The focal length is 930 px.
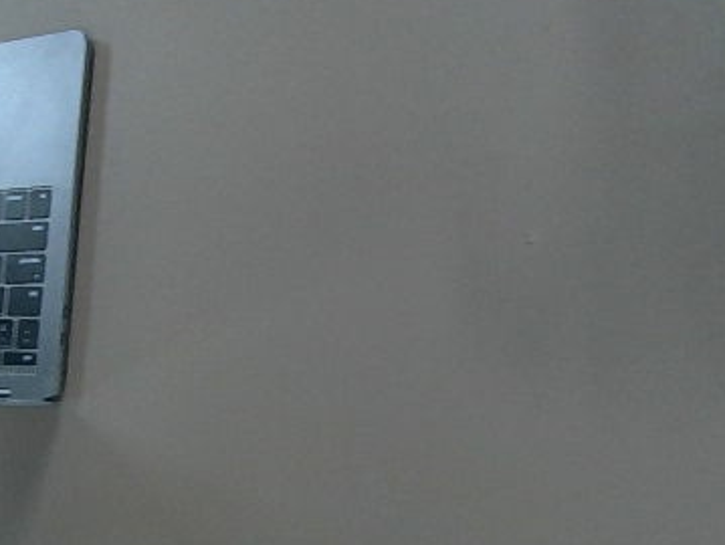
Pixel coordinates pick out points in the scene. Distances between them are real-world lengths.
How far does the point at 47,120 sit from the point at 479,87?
0.261 meters

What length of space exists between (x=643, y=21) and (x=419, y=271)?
140mm

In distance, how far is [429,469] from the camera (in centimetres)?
40.2

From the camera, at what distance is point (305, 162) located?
0.460 metres

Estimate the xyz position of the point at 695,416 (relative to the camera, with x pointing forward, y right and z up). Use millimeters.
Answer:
(356, 128, -55)

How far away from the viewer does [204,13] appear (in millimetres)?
507

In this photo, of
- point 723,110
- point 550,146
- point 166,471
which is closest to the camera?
point 723,110

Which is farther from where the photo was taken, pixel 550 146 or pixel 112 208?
pixel 112 208

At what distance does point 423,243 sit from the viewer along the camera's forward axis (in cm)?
42.2

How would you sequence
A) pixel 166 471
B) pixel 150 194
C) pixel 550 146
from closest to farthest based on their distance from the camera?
pixel 550 146 < pixel 166 471 < pixel 150 194

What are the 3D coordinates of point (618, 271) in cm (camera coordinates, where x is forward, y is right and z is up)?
(37.9, 10.4, 0.0)

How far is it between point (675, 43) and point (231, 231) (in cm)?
22.5

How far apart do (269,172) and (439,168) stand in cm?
9.2

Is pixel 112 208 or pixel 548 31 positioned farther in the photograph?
pixel 112 208

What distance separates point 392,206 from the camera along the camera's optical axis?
43.3 cm

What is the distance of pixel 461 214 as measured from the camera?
416 millimetres

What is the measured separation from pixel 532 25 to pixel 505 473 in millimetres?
195

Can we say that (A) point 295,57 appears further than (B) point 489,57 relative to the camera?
Yes

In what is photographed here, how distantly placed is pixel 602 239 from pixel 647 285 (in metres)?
0.027

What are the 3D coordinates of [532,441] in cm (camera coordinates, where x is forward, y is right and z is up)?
(38.3, 7.0, -7.0)

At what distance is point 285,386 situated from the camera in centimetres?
44.4

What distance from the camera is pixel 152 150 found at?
50.8 centimetres

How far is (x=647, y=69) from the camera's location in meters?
0.389
